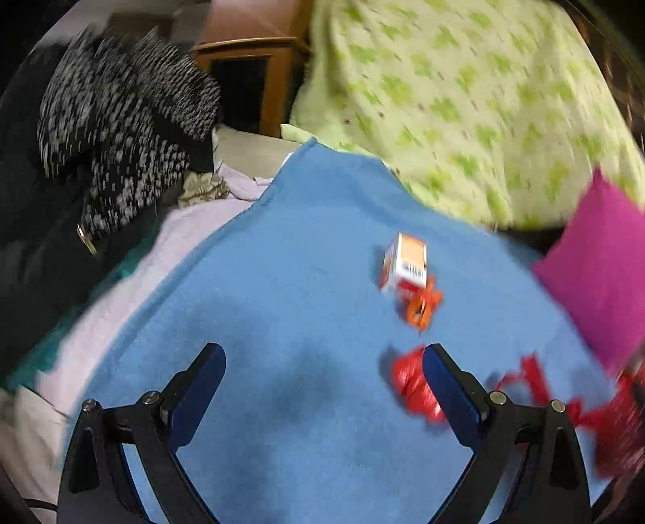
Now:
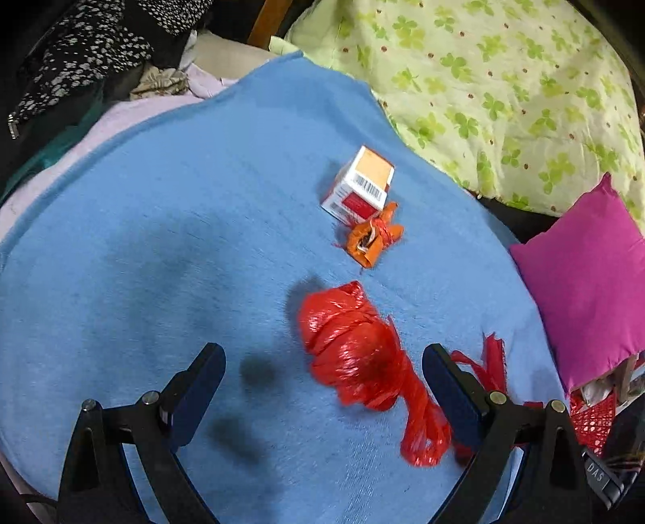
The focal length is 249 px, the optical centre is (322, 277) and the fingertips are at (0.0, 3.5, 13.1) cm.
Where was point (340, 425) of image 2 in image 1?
[423, 441]
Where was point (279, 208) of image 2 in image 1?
[352, 300]
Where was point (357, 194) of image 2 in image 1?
[406, 278]
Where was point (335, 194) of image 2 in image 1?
[390, 281]
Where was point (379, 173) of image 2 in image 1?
[417, 254]
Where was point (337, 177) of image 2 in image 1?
[385, 264]
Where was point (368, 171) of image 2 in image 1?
[409, 255]
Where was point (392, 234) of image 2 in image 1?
[436, 299]
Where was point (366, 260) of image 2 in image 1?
[422, 324]
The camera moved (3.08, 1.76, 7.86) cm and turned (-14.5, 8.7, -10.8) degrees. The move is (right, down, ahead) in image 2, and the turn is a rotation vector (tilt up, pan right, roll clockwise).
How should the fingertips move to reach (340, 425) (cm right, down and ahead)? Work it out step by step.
Same point in image 1: (423, 441)
Lens distortion: too large to triangulate
Estimated depth ≈ 13.6 cm
Right of the camera ≈ 1.1 cm
Down from the camera ≈ 9.3 cm
From the fingertips = (right, down, depth) − fingertips = (1.1, 9.3, 13.6) − (0.0, 3.5, 13.1) = (1.1, 5.8, 0.5) cm
Between the fingers? no
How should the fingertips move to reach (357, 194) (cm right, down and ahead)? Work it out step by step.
Same point in image 1: (406, 278)
Lens distortion: too large to triangulate
Estimated depth ≈ 21.7 cm
Right of the camera ≈ 3.2 cm
Down from the camera ≈ -7.5 cm
From the fingertips = (right, down, depth) − fingertips = (3.2, -7.5, 21.7) − (0.0, 3.5, 13.1) = (3.2, -11.0, 8.6) cm
Between the fingers? no
